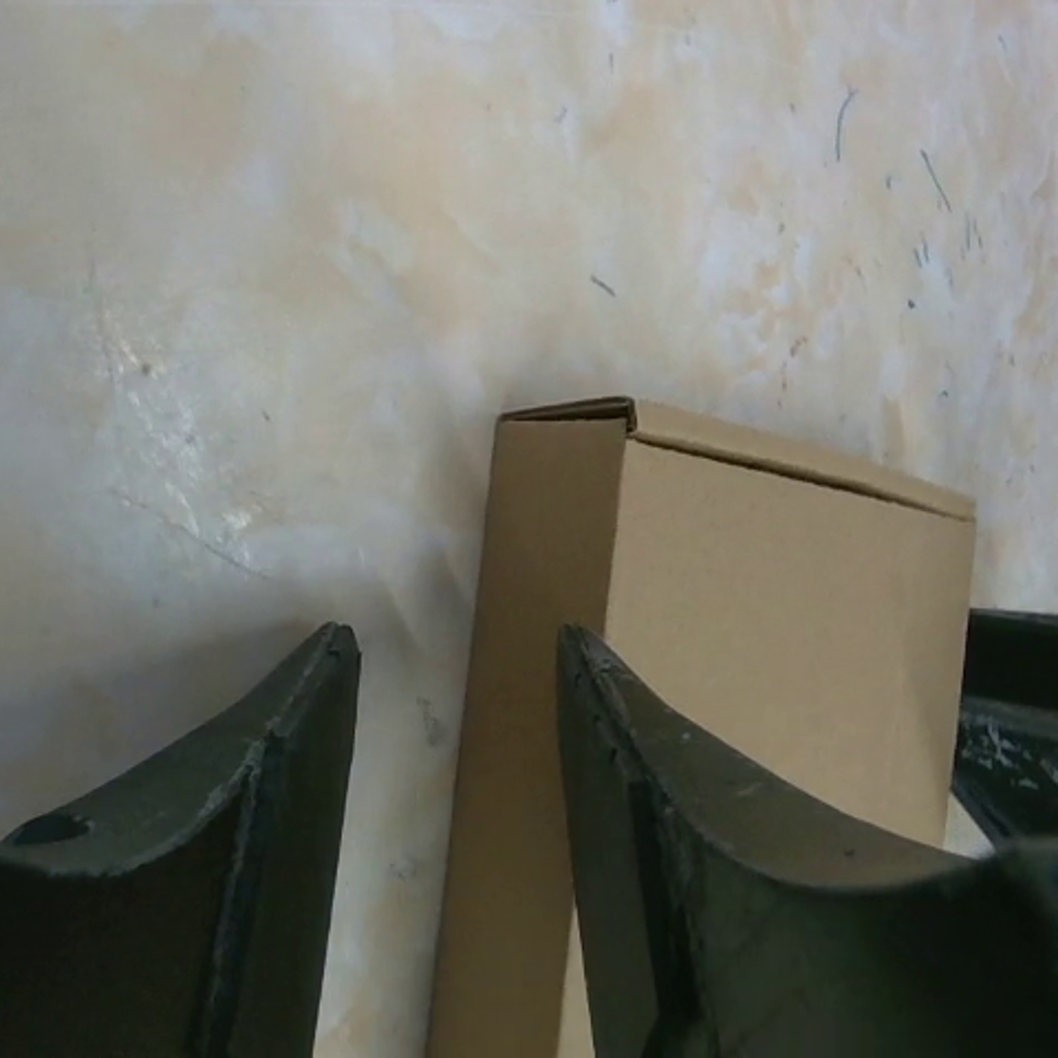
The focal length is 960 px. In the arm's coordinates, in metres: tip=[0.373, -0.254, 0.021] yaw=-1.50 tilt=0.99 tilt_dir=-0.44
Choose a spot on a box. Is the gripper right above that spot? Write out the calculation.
Box: at (761, 560)
Spot straight below the gripper: (394, 639)
Offset right in the picture ≈ 0.063 m
Offset up in the picture ≈ 0.013 m
Picture right, in the arm's axes = (cos(yaw), sin(yaw)) = (cos(-1.50), sin(-1.50)) = (0.071, -0.997)
Picture up, in the arm's axes = (-sin(yaw), cos(yaw)) = (0.997, 0.071)
Move = offset right × picture right + offset up × picture up = 0.063 × (0.071, -0.997) + 0.013 × (0.997, 0.071) = (0.017, -0.062) m
Target = tip + move = (0.373, -0.254) + (0.017, -0.062) = (0.390, -0.316) m
Distance to move = √(0.017² + (-0.062)²) = 0.064 m
Lined up (within 0.02 m)? 0.064 ≥ 0.02, so no
